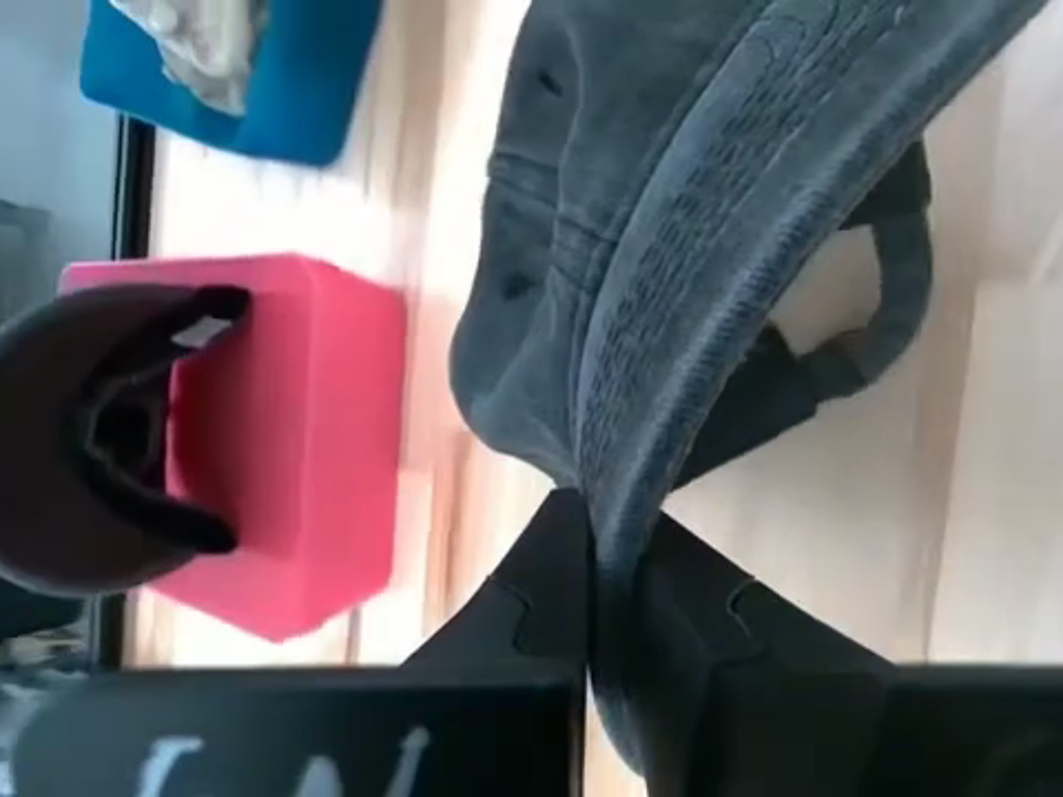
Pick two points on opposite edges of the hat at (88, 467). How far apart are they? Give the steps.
Physical size ≈ 17.0 cm
Endpoints: (85, 595), (93, 289)
Apparent size = √((93 - 85)² + (595 - 289)²) = 306 px
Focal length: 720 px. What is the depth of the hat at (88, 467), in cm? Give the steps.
Distance = focal length · physical size / apparent size = 720 · 17.0 / 306 = 40.0 cm
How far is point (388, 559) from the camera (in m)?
0.391
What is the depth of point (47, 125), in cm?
242.9
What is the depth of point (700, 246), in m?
0.085
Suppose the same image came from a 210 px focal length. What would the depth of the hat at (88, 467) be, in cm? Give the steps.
Distance = focal length · physical size / apparent size = 210 · 17.0 / 306 = 11.7 cm
